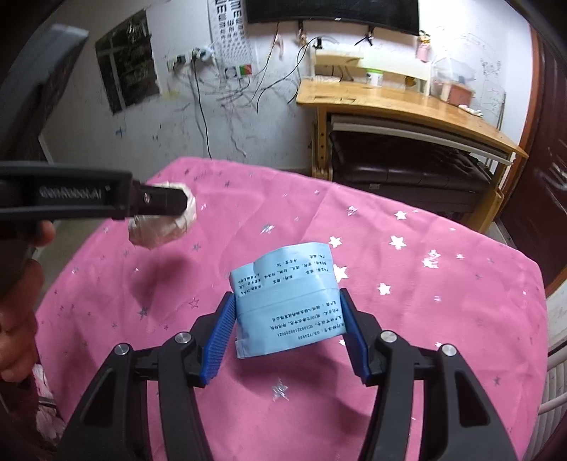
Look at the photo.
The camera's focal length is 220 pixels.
Input: Any idea how far the cloth at (425, 301) is from the light blue printed packet at (290, 280)? (in metres) Round it.
Output: About 0.11 m apart.
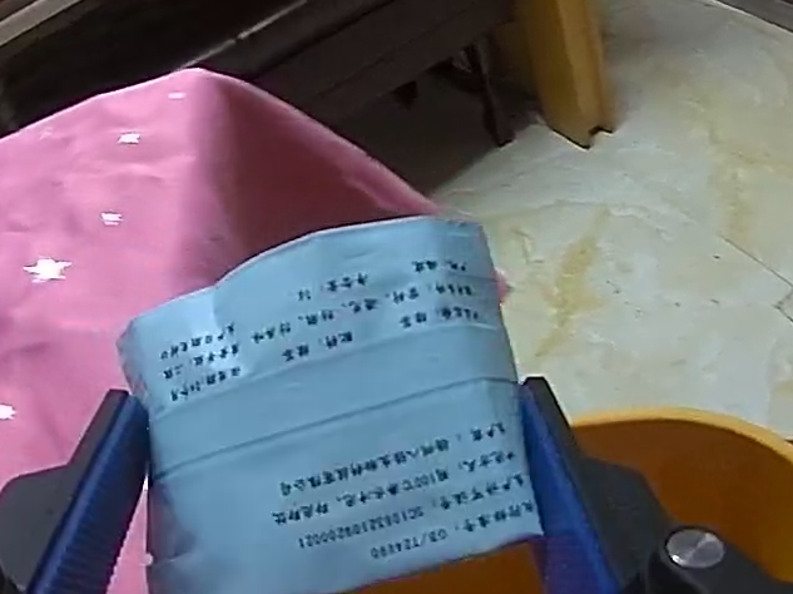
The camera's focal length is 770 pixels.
Input: Any idea how far the yellow bin at (734, 488) is from the blue printed wrapper at (321, 425)? (in metres) Round it.
Output: About 0.23 m apart.
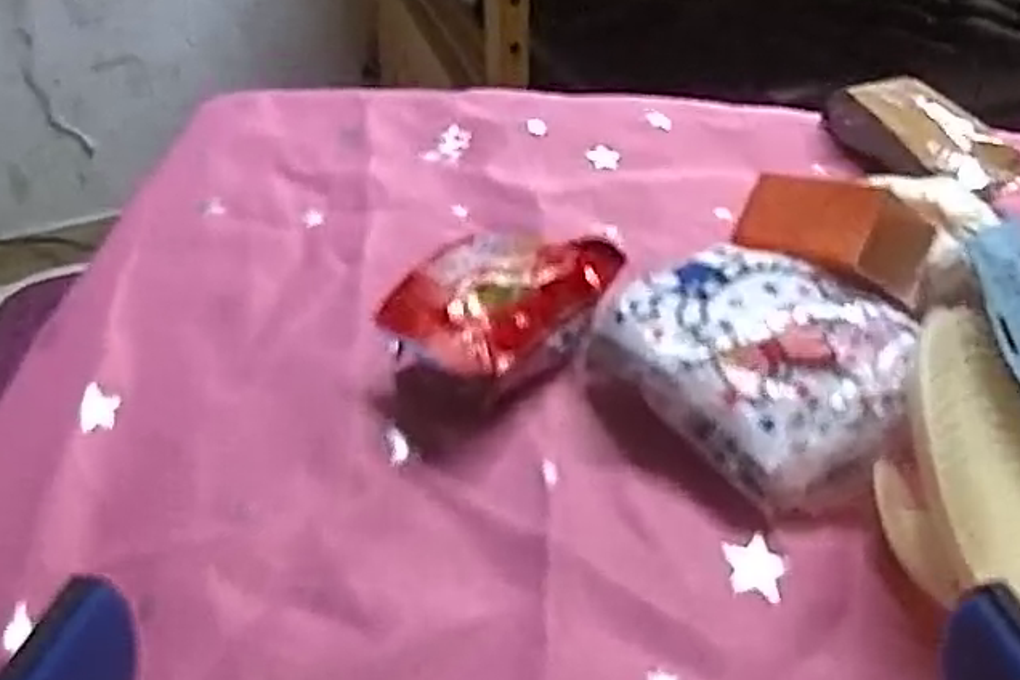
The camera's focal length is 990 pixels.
Input: Any idea how far the red foil snack wrapper at (501, 303) is from the white patterned packet at (757, 368)? (in metres) Round it.
Output: About 0.06 m apart.
